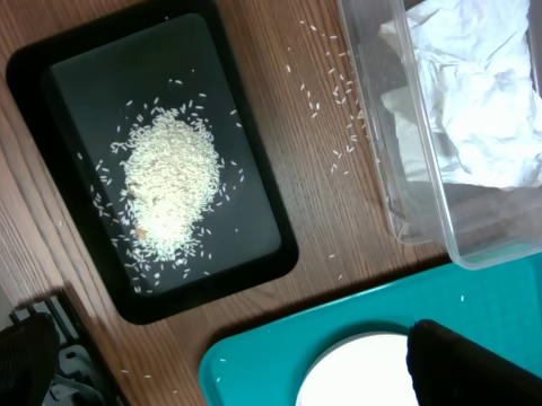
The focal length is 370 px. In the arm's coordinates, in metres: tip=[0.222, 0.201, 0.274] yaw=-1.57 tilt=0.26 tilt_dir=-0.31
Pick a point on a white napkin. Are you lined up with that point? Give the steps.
White napkin: at (494, 122)
Spot straight below the gripper: (212, 179)
Offset right in the picture ≈ 0.253 m
Offset up in the picture ≈ 0.060 m
Picture right, in the arm's axes = (cos(yaw), sin(yaw)) = (cos(-1.57), sin(-1.57)) = (0.001, -1.000)
Picture up, in the arm's axes = (-sin(yaw), cos(yaw)) = (1.000, 0.001)
Move = offset right * picture right + offset up * picture up = 0.253 * (0.001, -1.000) + 0.060 * (1.000, 0.001) = (0.060, -0.253) m
Goal = tip + move = (0.222, 0.201) + (0.060, -0.253) = (0.282, -0.052) m
Distance to move = sqrt(0.060^2 + (-0.253)^2) = 0.260 m
Lined up (within 0.02 m)? 0.260 >= 0.02, so no
